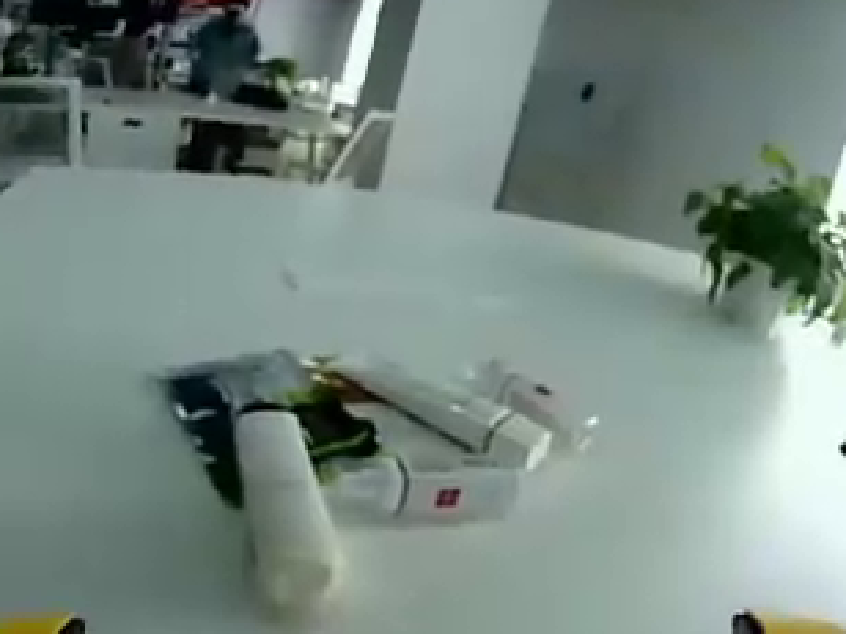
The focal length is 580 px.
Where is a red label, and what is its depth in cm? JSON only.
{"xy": [427, 492], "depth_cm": 34.7}
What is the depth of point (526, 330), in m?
0.683
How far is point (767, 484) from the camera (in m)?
0.474
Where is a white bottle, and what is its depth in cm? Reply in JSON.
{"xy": [287, 509], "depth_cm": 28.0}
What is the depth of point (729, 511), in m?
0.422
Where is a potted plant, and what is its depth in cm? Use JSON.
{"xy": [778, 237], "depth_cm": 89.9}
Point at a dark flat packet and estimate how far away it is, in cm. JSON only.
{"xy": [207, 407], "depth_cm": 39.8}
